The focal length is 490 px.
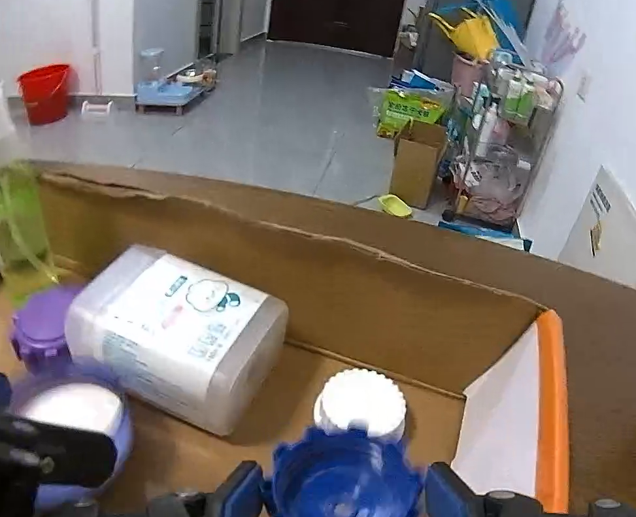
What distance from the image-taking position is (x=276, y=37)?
4.257 metres

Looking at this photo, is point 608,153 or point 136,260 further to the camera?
point 608,153

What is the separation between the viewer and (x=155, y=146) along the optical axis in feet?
7.279

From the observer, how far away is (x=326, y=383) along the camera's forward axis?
0.209m

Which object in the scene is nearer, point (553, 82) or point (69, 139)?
point (553, 82)

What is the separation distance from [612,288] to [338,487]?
11.82 inches

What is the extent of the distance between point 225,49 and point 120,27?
1.441 m

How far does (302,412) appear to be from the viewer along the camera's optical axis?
211mm

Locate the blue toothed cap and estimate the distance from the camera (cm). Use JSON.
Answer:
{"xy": [345, 507], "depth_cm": 15.4}

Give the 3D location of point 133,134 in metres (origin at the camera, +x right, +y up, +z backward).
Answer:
(-0.940, 0.667, -2.327)

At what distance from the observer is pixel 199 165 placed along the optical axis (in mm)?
2091

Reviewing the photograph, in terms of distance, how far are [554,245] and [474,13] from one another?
4.529 ft

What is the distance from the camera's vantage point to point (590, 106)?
49.74 inches

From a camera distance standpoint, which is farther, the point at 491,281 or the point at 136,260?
the point at 491,281

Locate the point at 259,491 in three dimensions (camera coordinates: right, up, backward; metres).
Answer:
(-0.018, -0.067, -0.129)

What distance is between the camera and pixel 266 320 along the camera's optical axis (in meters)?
0.202

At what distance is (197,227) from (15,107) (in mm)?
3137

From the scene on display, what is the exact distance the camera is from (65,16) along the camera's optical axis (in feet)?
7.343
